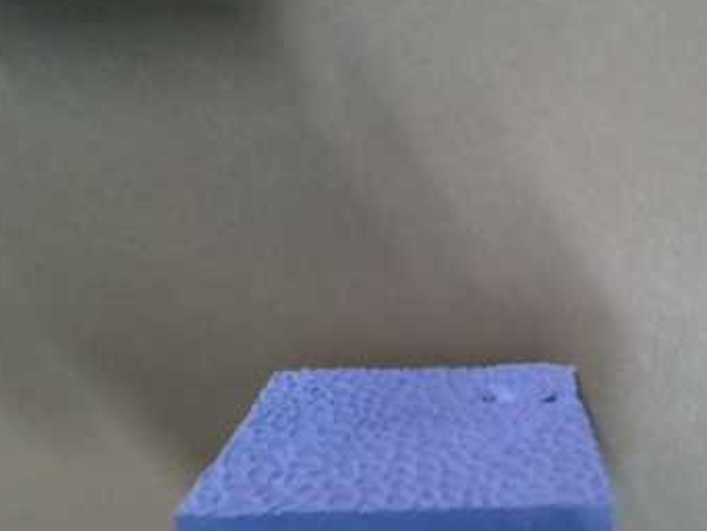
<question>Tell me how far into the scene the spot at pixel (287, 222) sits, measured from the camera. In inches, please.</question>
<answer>6.7 inches.</answer>
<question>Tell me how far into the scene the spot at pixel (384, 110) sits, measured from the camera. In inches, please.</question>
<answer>6.4 inches.</answer>
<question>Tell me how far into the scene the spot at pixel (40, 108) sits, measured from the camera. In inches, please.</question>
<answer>6.9 inches.</answer>
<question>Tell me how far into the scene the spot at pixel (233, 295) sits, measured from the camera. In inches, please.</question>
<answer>6.9 inches.</answer>
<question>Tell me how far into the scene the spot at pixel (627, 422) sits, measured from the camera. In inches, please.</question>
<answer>6.5 inches.</answer>
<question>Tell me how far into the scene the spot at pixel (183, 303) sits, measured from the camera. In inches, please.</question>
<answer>7.0 inches.</answer>
